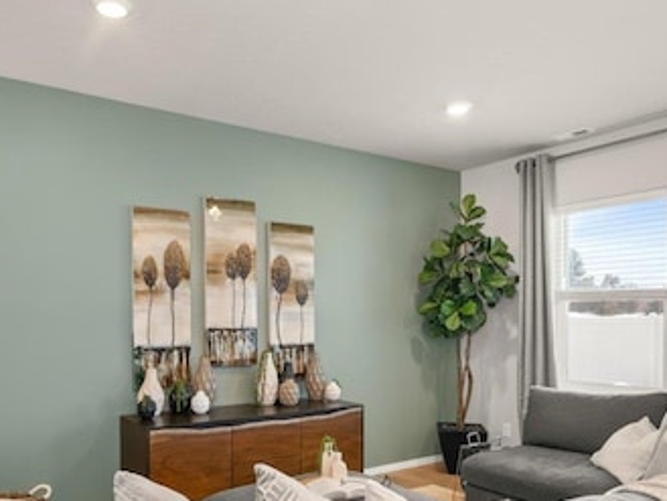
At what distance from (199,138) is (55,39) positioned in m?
1.27

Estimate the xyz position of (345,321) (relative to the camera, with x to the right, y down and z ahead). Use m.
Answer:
(0.09, 0.57, 4.76)

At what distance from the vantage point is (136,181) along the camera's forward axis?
382 cm

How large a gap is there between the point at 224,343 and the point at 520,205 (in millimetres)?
2657

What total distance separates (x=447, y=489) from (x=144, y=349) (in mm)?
2395

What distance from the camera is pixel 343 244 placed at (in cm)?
481

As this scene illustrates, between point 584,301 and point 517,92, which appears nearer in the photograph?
point 517,92

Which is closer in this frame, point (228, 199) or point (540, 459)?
point (540, 459)

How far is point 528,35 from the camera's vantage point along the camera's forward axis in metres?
3.04

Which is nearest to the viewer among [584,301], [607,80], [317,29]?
[317,29]

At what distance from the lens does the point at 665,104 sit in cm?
403

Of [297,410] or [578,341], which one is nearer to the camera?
[297,410]

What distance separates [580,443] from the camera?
11.5 feet

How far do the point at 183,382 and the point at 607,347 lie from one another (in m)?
3.09

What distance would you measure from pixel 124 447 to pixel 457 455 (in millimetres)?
2631

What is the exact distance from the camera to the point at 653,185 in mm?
4293

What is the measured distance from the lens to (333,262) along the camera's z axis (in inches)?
186

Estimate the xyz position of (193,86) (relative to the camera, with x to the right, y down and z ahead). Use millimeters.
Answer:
(-808, -924, 3562)

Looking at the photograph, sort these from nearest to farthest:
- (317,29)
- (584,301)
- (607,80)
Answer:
(317,29) < (607,80) < (584,301)

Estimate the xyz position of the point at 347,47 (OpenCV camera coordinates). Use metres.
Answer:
(0.06, -0.98, 3.12)

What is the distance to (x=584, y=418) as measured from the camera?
354 centimetres

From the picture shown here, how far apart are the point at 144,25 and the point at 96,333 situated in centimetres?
177

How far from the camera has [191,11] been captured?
8.93 ft
